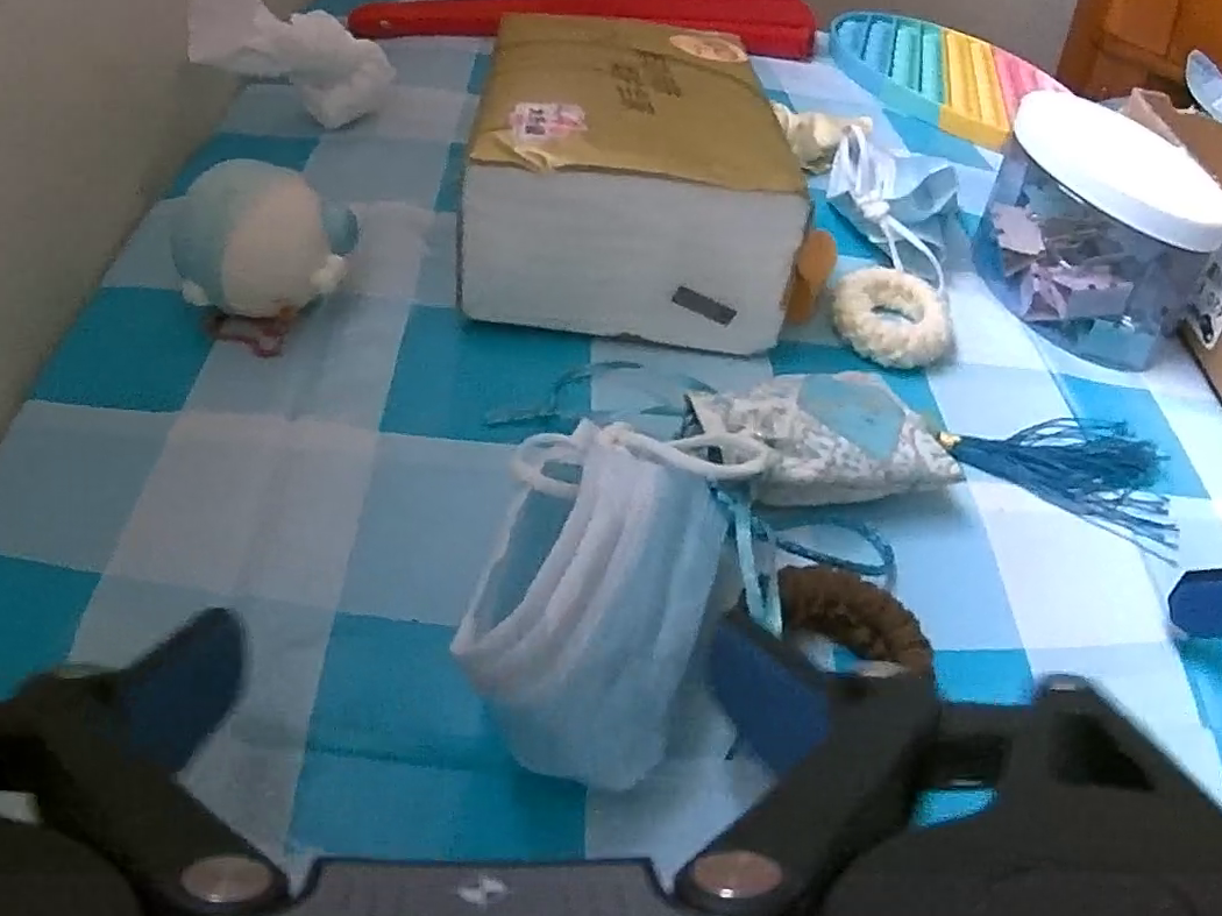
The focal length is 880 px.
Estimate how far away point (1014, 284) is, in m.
0.292
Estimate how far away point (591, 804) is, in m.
0.159
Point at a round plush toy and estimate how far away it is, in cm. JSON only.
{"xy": [261, 247], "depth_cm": 23.9}
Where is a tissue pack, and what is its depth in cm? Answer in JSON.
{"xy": [637, 194], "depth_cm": 22.6}
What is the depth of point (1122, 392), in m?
0.264
